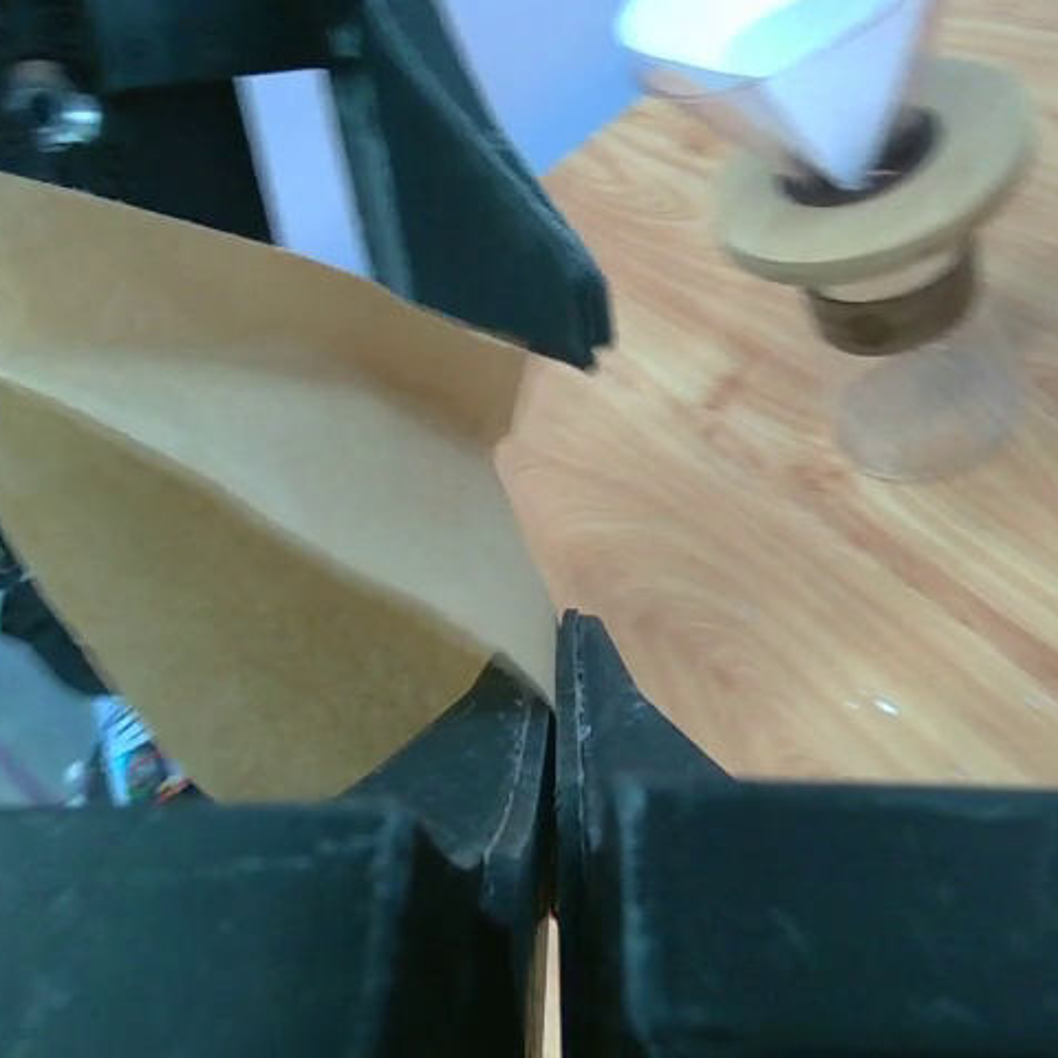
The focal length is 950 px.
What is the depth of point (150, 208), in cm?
18.4
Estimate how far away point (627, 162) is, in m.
0.713
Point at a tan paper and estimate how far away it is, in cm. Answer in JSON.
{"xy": [309, 651], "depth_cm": 10.7}
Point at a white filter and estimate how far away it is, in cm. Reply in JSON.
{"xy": [796, 65], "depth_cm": 27.8}
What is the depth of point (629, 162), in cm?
71.1
